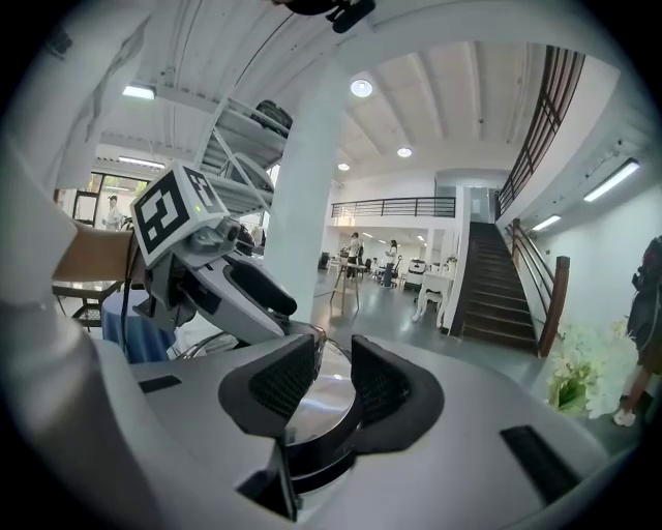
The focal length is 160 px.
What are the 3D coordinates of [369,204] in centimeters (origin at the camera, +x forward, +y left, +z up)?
(680.8, -163.3, 244.7)

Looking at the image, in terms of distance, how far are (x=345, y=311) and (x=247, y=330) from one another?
2520 mm

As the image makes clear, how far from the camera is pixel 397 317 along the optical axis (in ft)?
7.724

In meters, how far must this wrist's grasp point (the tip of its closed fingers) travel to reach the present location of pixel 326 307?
2.576

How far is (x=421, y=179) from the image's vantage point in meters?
5.571

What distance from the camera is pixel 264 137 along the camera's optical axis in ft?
2.853

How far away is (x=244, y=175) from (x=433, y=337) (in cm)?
249.6

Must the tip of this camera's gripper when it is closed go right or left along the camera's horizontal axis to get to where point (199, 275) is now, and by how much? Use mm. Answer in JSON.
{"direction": "left", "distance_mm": 100}

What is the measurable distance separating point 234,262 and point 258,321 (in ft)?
0.303

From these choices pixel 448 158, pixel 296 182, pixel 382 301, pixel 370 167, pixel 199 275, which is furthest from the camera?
pixel 370 167

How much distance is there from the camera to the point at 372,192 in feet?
22.329

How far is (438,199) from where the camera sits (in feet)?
17.154

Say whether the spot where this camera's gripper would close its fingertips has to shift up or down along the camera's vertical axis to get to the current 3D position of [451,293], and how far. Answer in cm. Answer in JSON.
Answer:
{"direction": "down", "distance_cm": 42.7}

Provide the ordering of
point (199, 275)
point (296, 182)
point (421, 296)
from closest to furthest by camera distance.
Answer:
point (199, 275), point (296, 182), point (421, 296)

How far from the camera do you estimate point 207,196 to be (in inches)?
4.88

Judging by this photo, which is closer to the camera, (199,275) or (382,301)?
(199,275)

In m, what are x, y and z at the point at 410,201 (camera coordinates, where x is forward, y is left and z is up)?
(5.800, -3.105, 2.317)

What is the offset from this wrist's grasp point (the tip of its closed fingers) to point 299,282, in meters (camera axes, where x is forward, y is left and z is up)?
(0.749, 0.185, -0.080)

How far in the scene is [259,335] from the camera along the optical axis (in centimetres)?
11.0

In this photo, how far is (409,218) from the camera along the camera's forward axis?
18.848 feet

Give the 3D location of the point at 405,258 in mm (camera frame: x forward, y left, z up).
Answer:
(6017, -2929, -2)

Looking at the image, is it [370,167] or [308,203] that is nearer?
[308,203]

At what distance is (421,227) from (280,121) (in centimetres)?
592.5

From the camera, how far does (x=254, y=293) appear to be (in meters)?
0.188

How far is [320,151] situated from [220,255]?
3.004ft

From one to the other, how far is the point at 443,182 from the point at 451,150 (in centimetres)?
137.4

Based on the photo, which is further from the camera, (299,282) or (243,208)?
(243,208)
